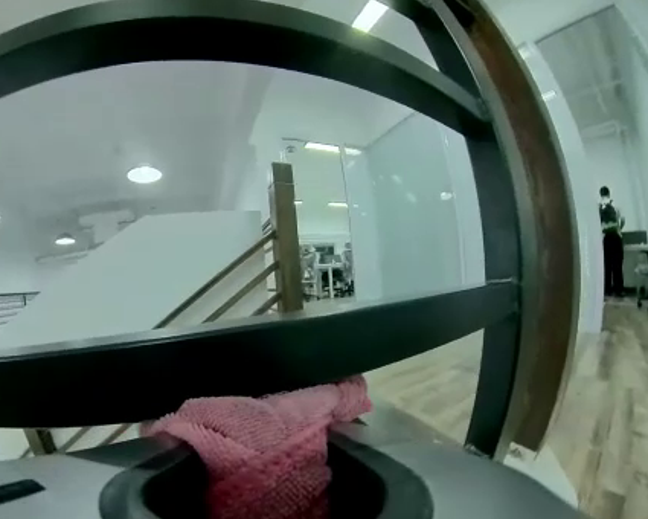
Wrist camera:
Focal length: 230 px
In this image, the depth of pixel (412, 249) is roughly 10.2 ft.
Between pixel (278, 199) and pixel (412, 249), the distance is 6.9 ft.
The range from the camera to pixel (287, 229) is 5.4 ft.
Between pixel (278, 199) and pixel (202, 289), the more distant from the lens is pixel (278, 199).
